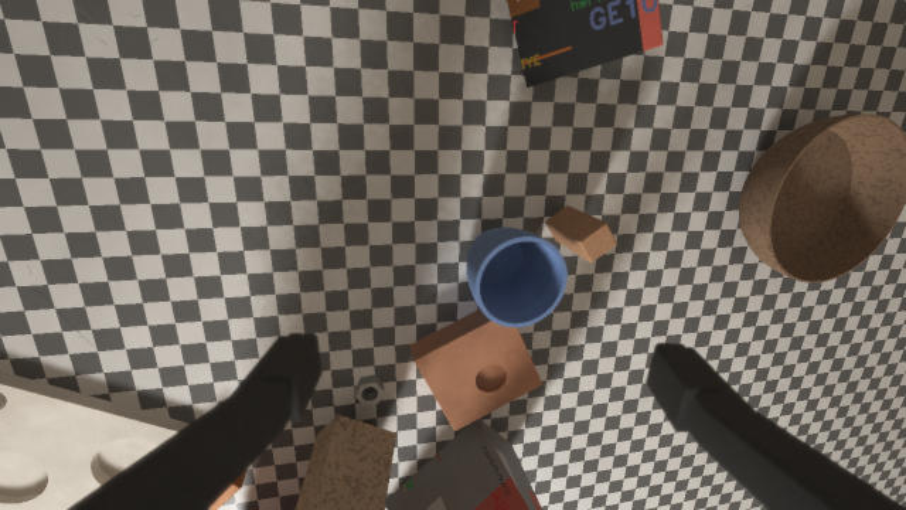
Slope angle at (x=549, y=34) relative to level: 24°
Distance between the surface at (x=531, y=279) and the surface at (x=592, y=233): 6 cm
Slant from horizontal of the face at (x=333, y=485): 61°
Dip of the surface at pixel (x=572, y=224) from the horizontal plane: 90°
